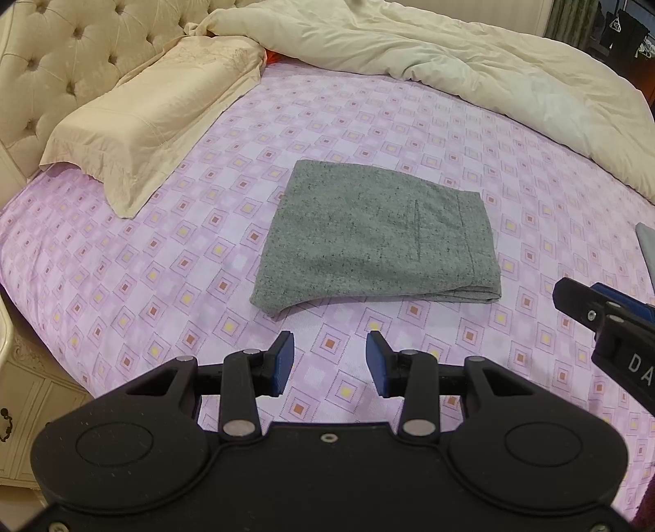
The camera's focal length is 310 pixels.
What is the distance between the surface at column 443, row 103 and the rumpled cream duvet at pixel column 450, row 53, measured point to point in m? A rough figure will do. 0.23
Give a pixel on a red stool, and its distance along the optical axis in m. not in view
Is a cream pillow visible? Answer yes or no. yes
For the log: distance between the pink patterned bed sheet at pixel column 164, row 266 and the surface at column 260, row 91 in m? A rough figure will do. 0.48
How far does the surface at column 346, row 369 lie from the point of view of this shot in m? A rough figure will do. 0.31
